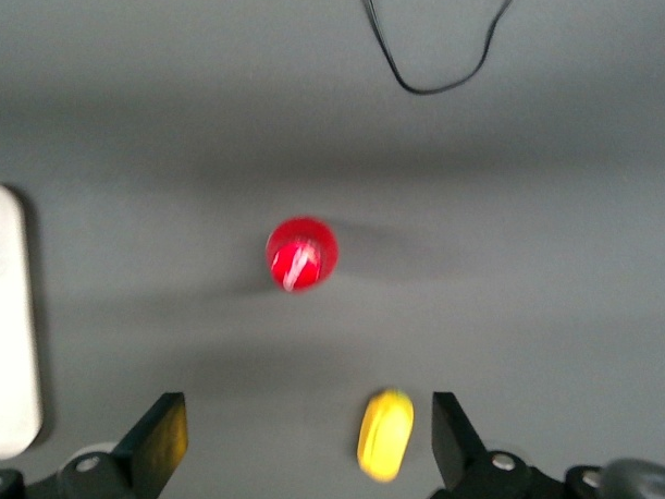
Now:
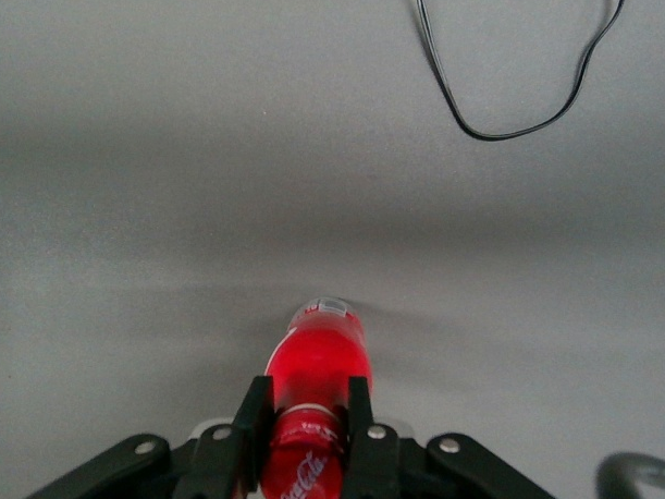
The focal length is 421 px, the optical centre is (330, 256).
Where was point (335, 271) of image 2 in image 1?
[309, 196]
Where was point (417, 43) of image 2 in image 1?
[366, 19]
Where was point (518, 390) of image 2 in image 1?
[447, 282]
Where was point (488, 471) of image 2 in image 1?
on the gripper
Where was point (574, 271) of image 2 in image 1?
[486, 192]
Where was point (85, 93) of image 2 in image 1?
[109, 62]
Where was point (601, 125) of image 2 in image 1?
[505, 81]
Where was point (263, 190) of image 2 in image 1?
[252, 135]
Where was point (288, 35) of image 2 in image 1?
[267, 14]
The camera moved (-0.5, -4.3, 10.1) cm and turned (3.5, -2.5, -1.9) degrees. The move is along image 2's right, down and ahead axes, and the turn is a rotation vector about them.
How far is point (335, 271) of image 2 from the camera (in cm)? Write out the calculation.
Same point in image 1: (309, 196)
Lens distortion: small
Corrected for the turn = (309, 196) rotated by (-3.5, 2.5, 1.9) degrees = (329, 222)
Shift in y = 222 - 271 = -49 px
Pixels from centre = 222 - 256 = -34 px
Depth = (focal length × move down - pixels from centre × move ahead) / shift = (421 × (-4.3) - (-34) × 10.1) / (-49) = (-1810.3 - (-343.4)) / (-49) = -1466.9 / (-49) = 29.9 cm
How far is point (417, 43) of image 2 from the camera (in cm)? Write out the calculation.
Same point in image 1: (366, 19)
Lens distortion: small
Corrected for the turn = (366, 19) rotated by (-3.5, 2.5, 1.9) degrees = (390, 52)
Shift in x = 390 - 417 = -27 px
Pixels from centre = 390 - 330 = 60 px
Depth = (focal length × move right - pixels from centre × move ahead) / shift = (421 × (-0.5) - 60 × 10.1) / (-27) = (-210.5 - 606) / (-27) = -816.5 / (-27) = 30.2 cm
